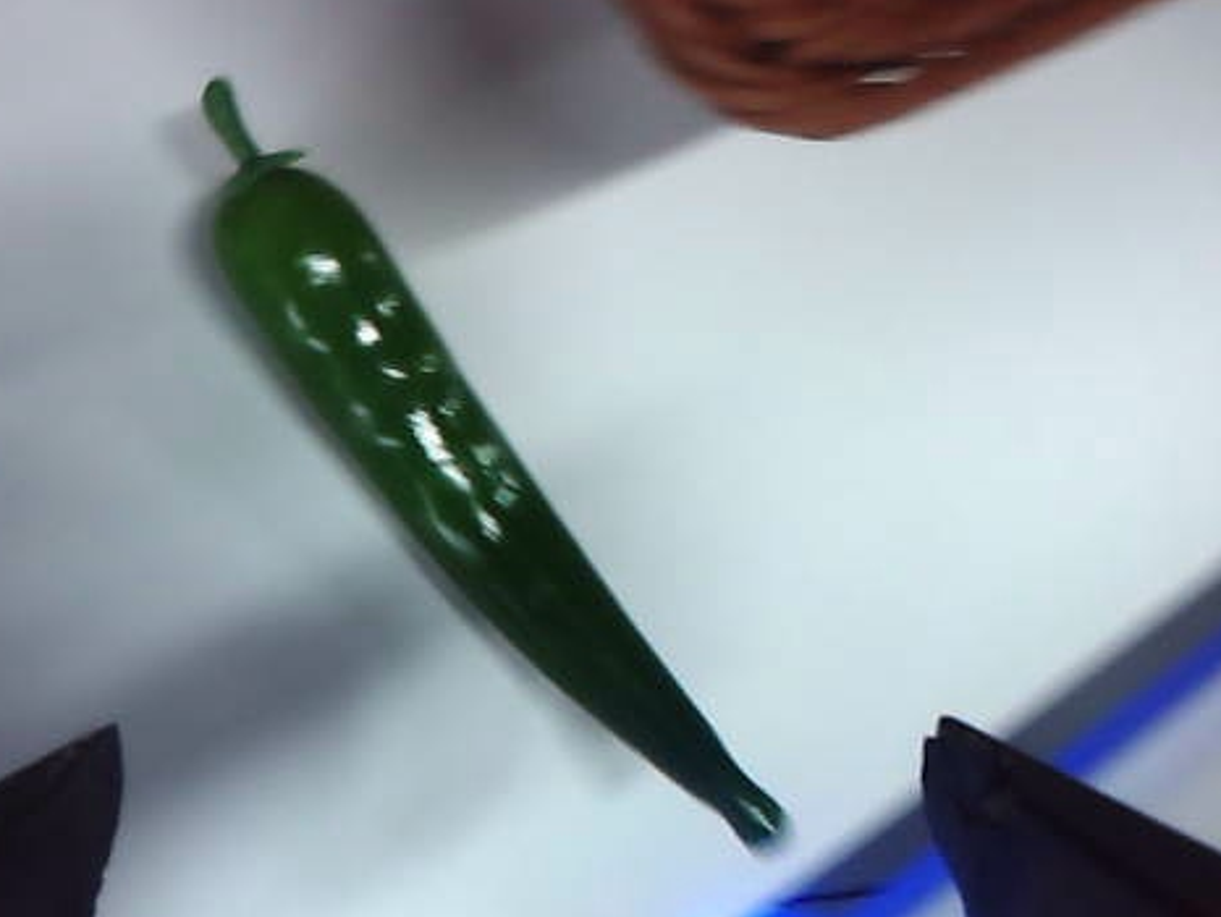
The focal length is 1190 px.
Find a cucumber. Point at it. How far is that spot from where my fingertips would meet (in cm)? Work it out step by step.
Where the fingertips would meet: pixel (527, 763), depth ~ 13.3 cm
Cucumber: pixel (459, 472), depth ~ 23.1 cm
Ahead = object depth - fingertip depth = 23.1 - 13.3 = 9.8 cm
Right of the fingertips ~ -1.3 cm
Down from the fingertips ~ -3.7 cm
Distance = sqrt(ahead**2 + right**2 + down**2) = sqrt(9.8**2 + (-1.3)**2 + (-3.7)**2) = 10.6 cm
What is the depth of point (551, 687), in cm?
26.8
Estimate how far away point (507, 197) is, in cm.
27.0
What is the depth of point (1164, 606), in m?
0.33
